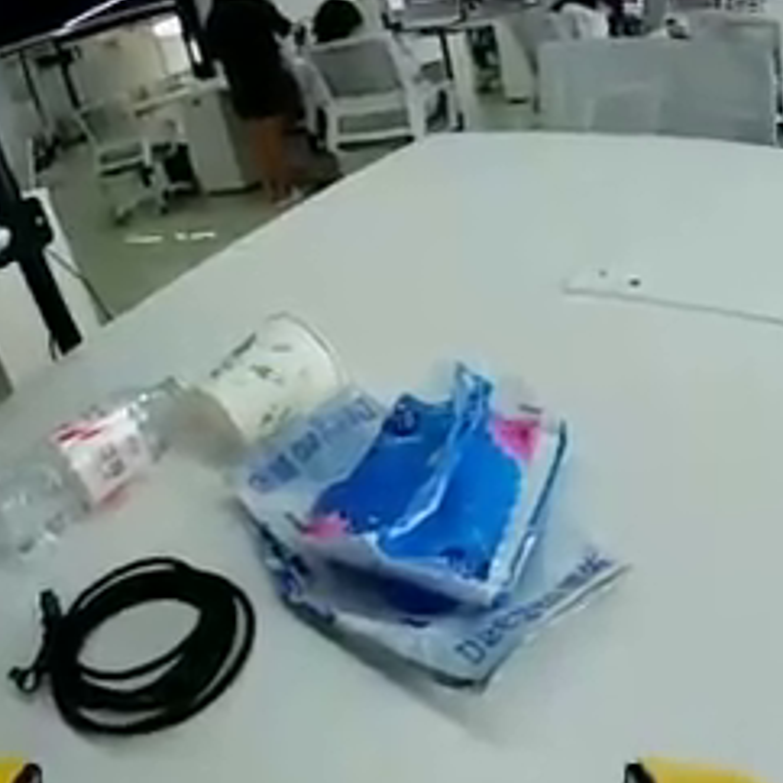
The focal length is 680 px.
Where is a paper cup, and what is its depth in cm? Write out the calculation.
Pixel: (286, 370)
Opposite edges: (209, 423), (324, 340)
Size in pixels = √((324 - 209)² + (423 - 340)²) = 142 px
True size ≈ 9.3 cm
Depth = focal length · true size / size in pixels = 680 · 9.3 / 142 = 44.5 cm
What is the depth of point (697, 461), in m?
0.34
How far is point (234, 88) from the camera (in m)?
3.31
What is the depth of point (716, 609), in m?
0.27
